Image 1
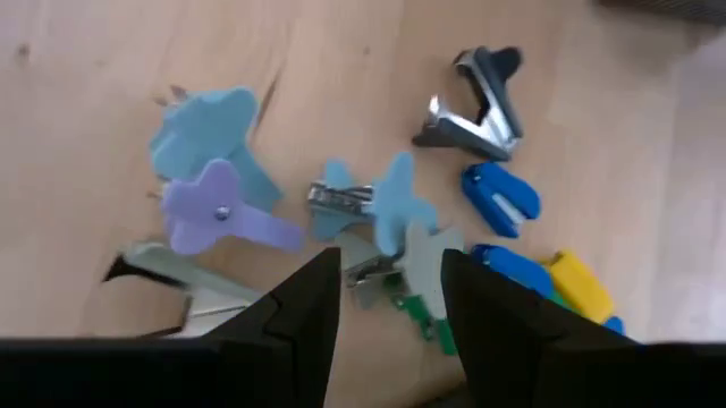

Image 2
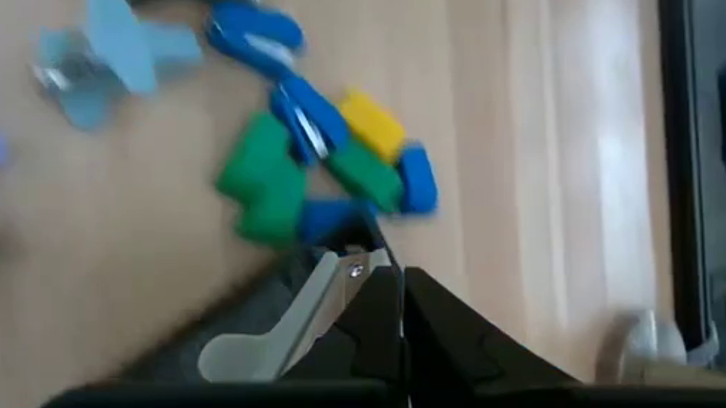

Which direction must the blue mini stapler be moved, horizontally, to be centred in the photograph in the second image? right
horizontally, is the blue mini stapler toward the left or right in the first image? right
